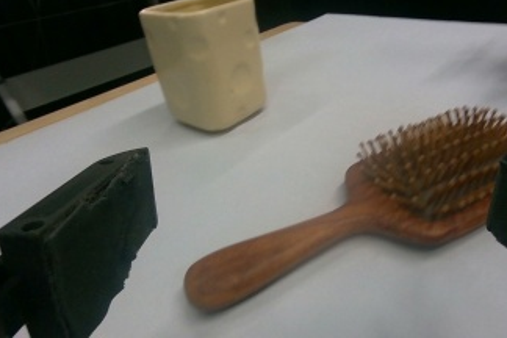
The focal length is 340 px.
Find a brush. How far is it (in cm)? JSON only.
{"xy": [395, 190], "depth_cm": 20.4}
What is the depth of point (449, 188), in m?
0.194
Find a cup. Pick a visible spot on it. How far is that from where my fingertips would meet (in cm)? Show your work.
Where the fingertips would meet: at (318, 173), depth ≈ 11.4 cm
Cup: at (204, 60), depth ≈ 28.4 cm
Ahead = object depth - fingertip depth = 28.4 - 11.4 = 17.0 cm
Right of the fingertips ≈ -8.1 cm
Down from the fingertips ≈ -8.3 cm
Distance = √(ahead² + right² + down²) = √(17.0² + (-8.1)² + (-8.3)²) = 20.6 cm
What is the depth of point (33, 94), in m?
1.497
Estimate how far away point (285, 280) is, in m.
0.184
